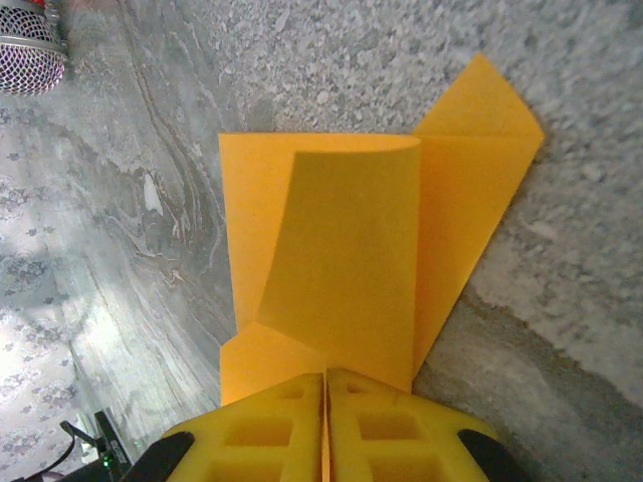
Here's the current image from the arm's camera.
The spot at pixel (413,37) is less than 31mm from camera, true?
No
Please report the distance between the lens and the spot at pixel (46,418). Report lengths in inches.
About 25.8in
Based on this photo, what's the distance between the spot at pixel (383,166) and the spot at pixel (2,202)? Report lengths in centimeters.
About 69.4cm
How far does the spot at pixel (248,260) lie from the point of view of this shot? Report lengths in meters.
About 0.109m
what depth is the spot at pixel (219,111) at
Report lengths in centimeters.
About 11.3cm
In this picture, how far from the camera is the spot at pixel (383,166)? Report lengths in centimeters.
About 6.9cm
